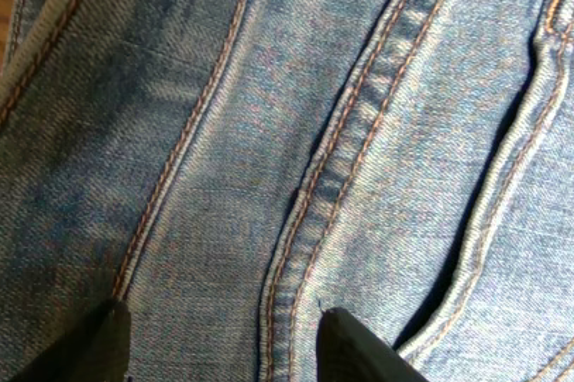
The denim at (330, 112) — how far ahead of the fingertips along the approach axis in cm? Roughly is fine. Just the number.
3

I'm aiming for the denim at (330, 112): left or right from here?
right

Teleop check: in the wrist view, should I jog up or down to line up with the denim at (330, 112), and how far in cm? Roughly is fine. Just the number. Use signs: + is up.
+3

